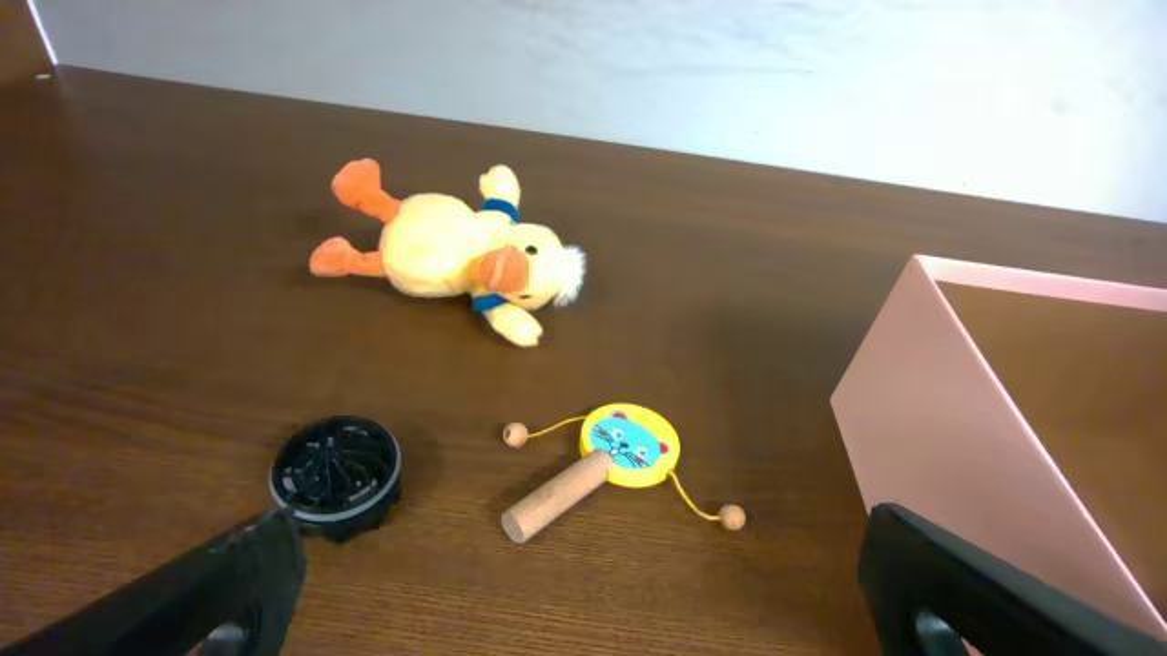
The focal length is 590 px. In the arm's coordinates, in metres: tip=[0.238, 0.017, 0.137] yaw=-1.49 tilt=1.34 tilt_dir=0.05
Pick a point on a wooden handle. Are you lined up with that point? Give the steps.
Wooden handle: at (560, 492)
Spot straight below the gripper: below the image
Error right in the image ≈ 0.007 m
Error up in the image ≈ 0.101 m
Image right, in the arm's axes = (cos(yaw), sin(yaw)) = (cos(-1.49), sin(-1.49)) = (0.081, -0.997)
Image up, in the arm's axes = (-sin(yaw), cos(yaw)) = (0.997, 0.081)
Move = error right × image right + error up × image up = 0.007 × (0.081, -0.997) + 0.101 × (0.997, 0.081) = (0.101, 0.001) m
New position = tip + move = (0.238, 0.017) + (0.101, 0.001) = (0.339, 0.018) m
Length of the move = √(0.101² + 0.001²) = 0.101 m
Lined up (within 0.02 m)? 0.101 ≥ 0.02, so no
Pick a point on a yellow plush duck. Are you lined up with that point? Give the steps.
Yellow plush duck: at (456, 252)
Spot straight below the gripper: below the image
Error right in the image ≈ -0.060 m
Error up in the image ≈ 0.236 m
Image right, in the arm's axes = (cos(yaw), sin(yaw)) = (cos(-1.49), sin(-1.49)) = (0.081, -0.997)
Image up, in the arm's axes = (-sin(yaw), cos(yaw)) = (0.997, 0.081)
Move = error right × image right + error up × image up = -0.060 × (0.081, -0.997) + 0.236 × (0.997, 0.081) = (0.230, 0.079) m
New position = tip + move = (0.238, 0.017) + (0.230, 0.079) = (0.468, 0.096) m
Length of the move = √(0.230² + 0.079²) = 0.243 m
Lined up (within 0.02 m)? 0.243 ≥ 0.02, so no
